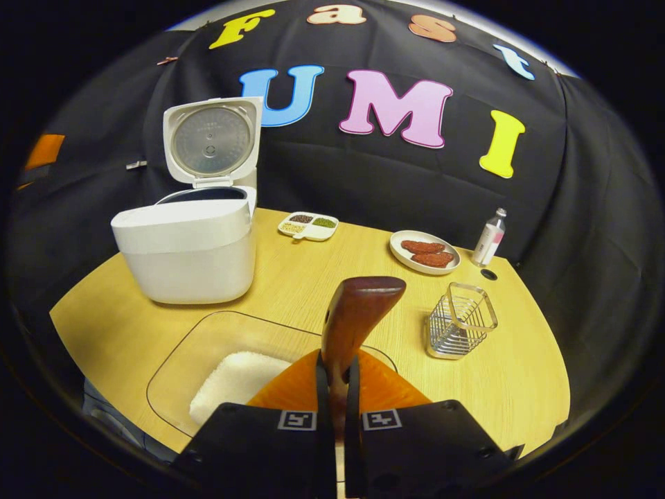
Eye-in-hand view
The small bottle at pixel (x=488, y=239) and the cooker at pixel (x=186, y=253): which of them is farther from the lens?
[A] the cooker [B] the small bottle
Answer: [B] the small bottle
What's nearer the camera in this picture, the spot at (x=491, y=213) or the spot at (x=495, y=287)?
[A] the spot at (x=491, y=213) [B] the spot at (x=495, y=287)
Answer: [B] the spot at (x=495, y=287)
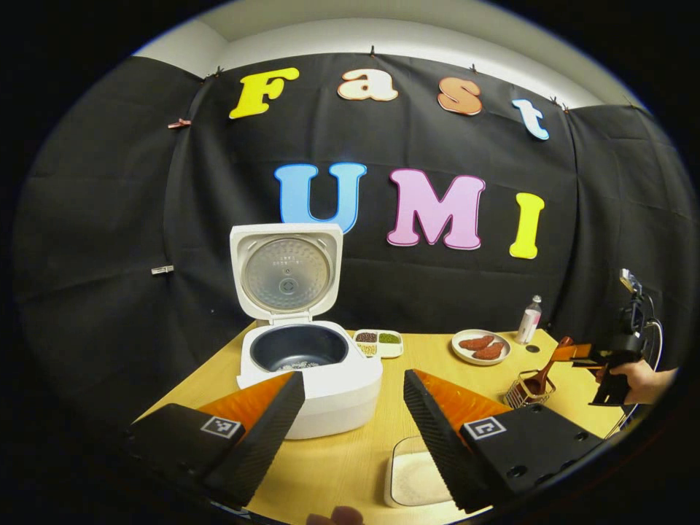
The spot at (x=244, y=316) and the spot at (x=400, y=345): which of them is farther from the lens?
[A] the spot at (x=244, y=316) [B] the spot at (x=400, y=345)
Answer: [A] the spot at (x=244, y=316)
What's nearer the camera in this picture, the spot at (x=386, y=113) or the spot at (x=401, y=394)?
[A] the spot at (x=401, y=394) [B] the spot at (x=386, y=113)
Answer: [A] the spot at (x=401, y=394)
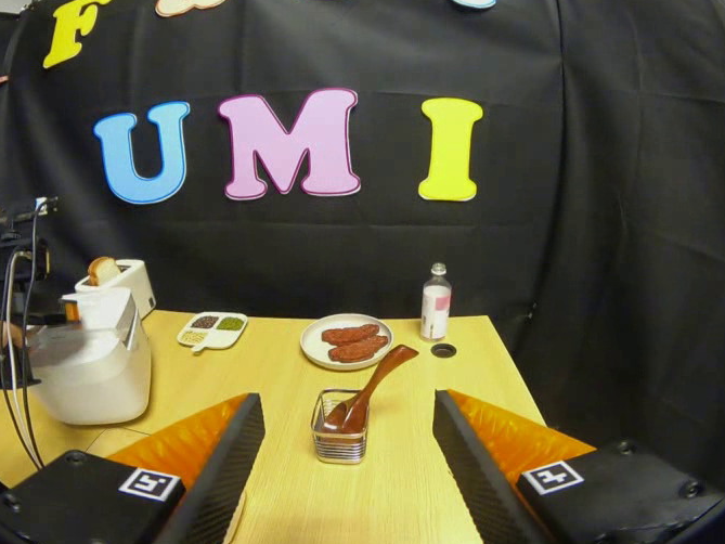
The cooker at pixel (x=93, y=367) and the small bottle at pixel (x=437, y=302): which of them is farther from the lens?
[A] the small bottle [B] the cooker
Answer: [A] the small bottle
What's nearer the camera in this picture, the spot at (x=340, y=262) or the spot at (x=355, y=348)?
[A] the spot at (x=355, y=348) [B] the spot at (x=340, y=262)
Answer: [A] the spot at (x=355, y=348)
